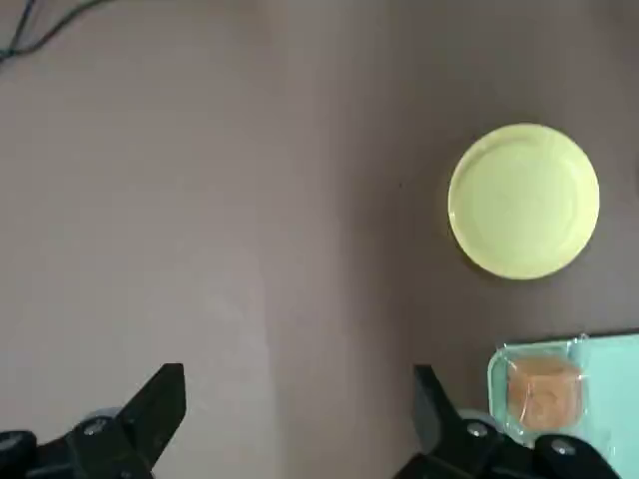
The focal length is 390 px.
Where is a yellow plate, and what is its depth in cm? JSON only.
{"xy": [524, 189], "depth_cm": 48.0}
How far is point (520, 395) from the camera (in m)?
0.47
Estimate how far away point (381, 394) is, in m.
0.49
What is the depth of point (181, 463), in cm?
49.5
